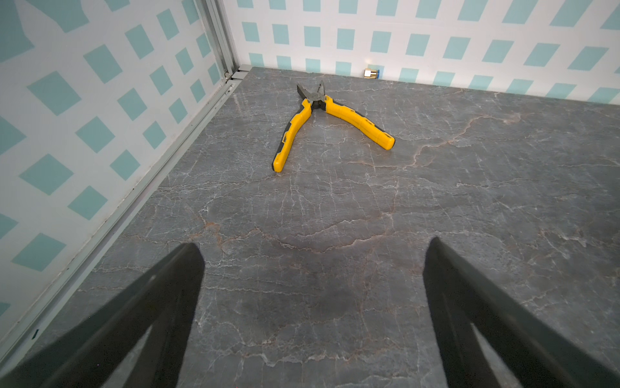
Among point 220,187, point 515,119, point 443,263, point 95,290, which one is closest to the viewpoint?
point 443,263

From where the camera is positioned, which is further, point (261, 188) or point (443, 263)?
point (261, 188)

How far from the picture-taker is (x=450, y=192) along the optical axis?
0.271 metres

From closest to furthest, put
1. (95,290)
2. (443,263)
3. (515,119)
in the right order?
(443,263), (95,290), (515,119)

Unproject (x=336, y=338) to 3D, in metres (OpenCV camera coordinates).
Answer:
(0.019, 0.110, 0.169)

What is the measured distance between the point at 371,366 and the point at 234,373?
0.099 m

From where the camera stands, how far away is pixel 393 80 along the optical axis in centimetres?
43.0

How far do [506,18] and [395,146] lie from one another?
25.5 cm

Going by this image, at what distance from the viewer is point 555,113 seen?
0.365 metres

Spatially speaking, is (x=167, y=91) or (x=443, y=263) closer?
(x=443, y=263)

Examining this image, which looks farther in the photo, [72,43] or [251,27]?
[251,27]

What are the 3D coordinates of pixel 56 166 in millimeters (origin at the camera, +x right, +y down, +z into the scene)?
(-274, -21, 231)

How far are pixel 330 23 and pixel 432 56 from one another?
19.4 cm

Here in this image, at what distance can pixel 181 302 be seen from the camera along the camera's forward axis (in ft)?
0.268

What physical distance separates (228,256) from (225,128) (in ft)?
0.778

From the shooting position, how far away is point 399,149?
0.330 m

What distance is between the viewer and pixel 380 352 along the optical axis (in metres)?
0.162

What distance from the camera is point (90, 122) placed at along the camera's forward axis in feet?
0.836

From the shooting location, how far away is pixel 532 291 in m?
0.189

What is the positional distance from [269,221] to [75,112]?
0.797ft

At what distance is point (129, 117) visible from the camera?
0.296 metres

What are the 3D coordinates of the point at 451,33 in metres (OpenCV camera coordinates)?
(0.235, -0.243, 0.365)

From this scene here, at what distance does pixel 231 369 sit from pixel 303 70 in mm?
470
